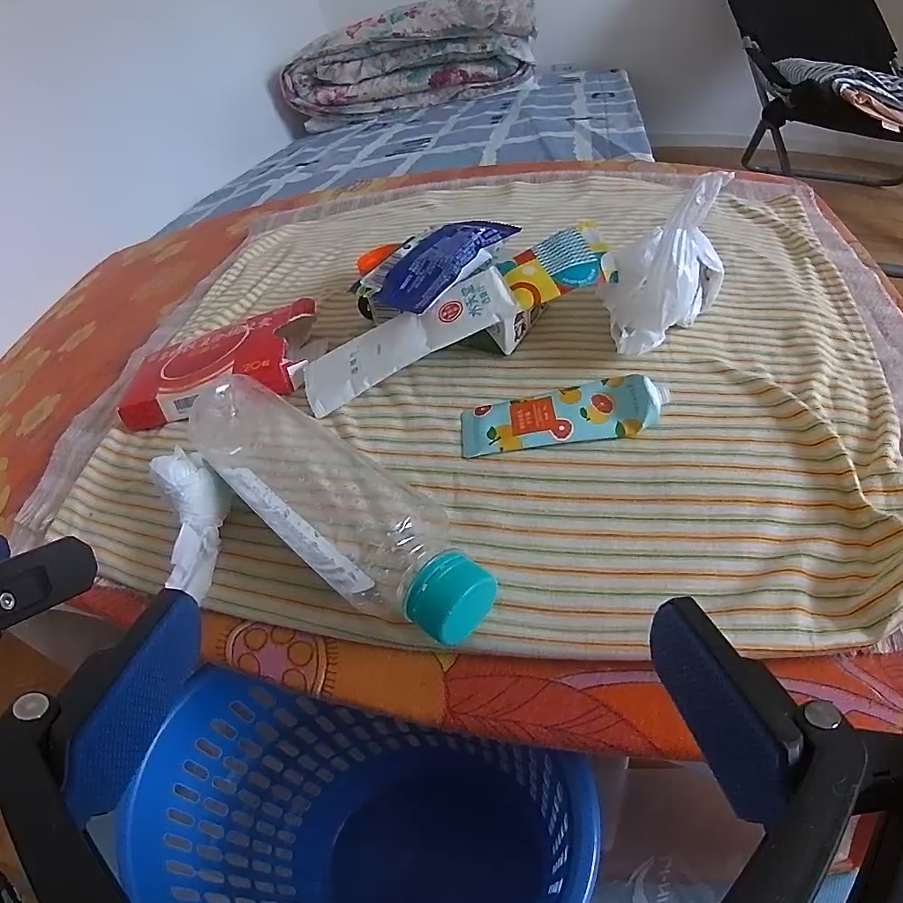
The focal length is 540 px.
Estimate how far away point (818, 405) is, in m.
0.24
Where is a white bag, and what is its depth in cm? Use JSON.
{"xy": [661, 290], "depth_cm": 26.8}
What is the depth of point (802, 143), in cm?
136.0
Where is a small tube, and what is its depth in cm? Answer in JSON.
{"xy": [560, 418], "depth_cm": 26.9}
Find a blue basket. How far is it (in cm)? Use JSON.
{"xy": [348, 846], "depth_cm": 39.2}
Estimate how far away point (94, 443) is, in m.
0.38
